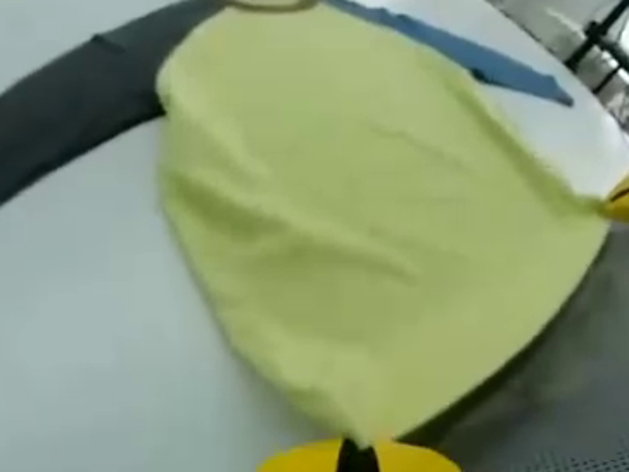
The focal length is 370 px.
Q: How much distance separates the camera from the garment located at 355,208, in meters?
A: 0.211 meters.
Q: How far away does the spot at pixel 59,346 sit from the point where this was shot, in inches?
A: 5.1 inches.
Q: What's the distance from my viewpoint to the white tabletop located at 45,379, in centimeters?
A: 12.0 centimeters.
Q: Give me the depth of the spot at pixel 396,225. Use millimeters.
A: 213 millimeters.
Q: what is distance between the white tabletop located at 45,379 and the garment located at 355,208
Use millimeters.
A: 186 millimeters.
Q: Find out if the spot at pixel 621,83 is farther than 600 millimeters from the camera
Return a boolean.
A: True
